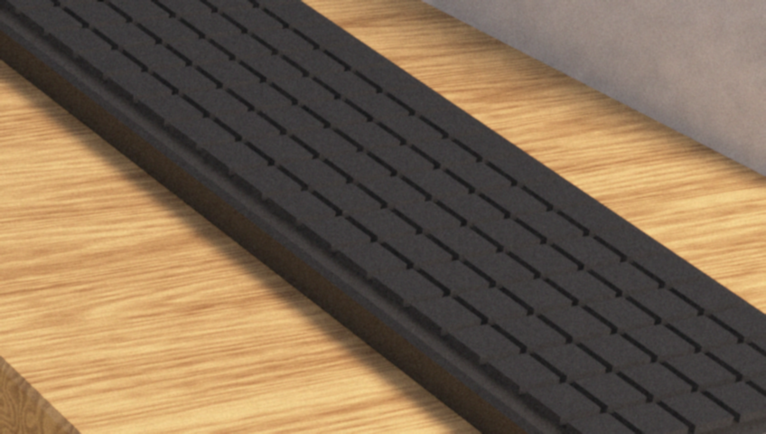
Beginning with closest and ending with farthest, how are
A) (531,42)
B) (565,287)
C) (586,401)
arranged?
(586,401)
(565,287)
(531,42)

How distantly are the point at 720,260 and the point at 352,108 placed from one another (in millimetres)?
138

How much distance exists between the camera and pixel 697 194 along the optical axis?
3.848 feet

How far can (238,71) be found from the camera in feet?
3.78

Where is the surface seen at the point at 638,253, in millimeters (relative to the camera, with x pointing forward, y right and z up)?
(1078, 84, -12)

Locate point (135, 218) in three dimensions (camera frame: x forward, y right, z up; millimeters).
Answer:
(1072, -81, 0)

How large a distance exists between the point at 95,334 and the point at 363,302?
85 millimetres

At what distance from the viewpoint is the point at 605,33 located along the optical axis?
1235mm

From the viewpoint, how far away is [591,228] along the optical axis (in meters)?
1.09

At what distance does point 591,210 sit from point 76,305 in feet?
0.63

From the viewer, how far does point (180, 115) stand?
1.11 meters

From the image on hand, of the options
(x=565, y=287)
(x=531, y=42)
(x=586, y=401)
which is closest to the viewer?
(x=586, y=401)

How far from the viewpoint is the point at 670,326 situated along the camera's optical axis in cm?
103.5

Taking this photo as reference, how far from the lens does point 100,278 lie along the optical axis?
1028 mm

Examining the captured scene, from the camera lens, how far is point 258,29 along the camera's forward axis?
1193 millimetres

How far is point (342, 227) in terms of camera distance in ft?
3.46

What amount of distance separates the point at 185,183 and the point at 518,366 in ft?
0.50

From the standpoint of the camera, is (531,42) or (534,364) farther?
(531,42)

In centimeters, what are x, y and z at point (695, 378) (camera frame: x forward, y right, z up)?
(100.5, 9.6, -5.0)

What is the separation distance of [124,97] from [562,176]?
0.503 ft

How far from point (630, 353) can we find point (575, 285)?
44mm

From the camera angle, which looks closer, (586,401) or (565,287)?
(586,401)
